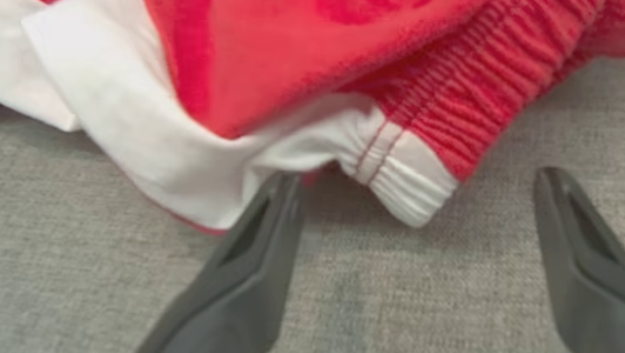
[INFO] depth at the point at <330, 298>: 124mm
[INFO] depth to the point at <168, 155>: 110mm
[INFO] farther item, the point at <266, 159> vs the point at <593, 279>: the point at <266, 159>
[INFO] closest between the point at <344, 238> and the point at <496, 28>: the point at <496, 28>
[INFO] camera-to-point at <159, 151> distance: 110mm
[INFO] the point at <266, 159> ↔ the point at <168, 155> distance: 17mm
[INFO] dist the point at <344, 238> to the point at <330, 298>: 14mm
